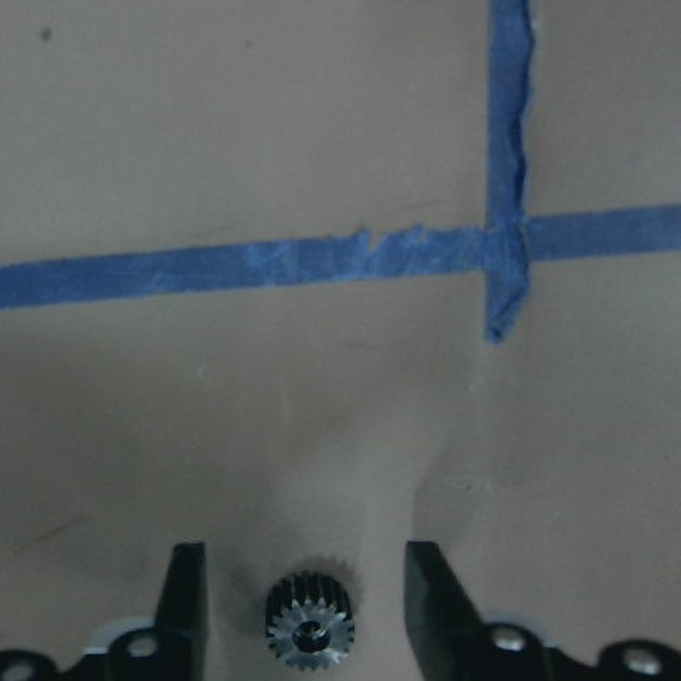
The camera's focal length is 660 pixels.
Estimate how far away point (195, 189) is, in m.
0.141
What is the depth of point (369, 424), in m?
0.156
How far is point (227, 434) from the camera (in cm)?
15.6
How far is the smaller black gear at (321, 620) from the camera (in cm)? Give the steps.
True size ~ 2.1 cm
Opposite edges: (266, 620), (352, 620)
Apparent size = 352 - 266 = 86 px
Distance from the camera = focal length * true size / apparent size = 660 * 2.1 / 86 = 16.1 cm
